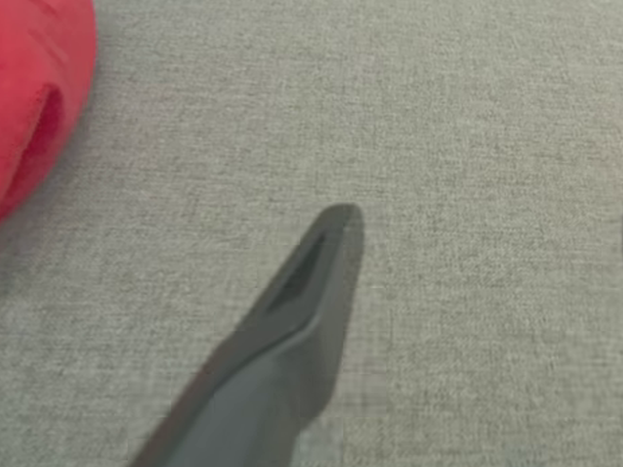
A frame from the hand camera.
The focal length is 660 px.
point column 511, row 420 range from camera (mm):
145
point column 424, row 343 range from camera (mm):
159
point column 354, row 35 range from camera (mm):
252
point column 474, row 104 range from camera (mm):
221
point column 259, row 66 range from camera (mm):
238
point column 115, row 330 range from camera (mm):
168
